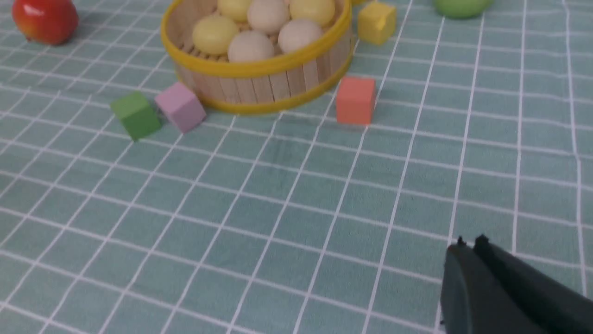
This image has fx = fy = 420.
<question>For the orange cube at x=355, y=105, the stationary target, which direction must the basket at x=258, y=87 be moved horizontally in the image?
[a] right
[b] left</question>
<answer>[a] right</answer>
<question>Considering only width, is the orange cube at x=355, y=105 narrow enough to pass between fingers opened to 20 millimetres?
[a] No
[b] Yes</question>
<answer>[a] No</answer>
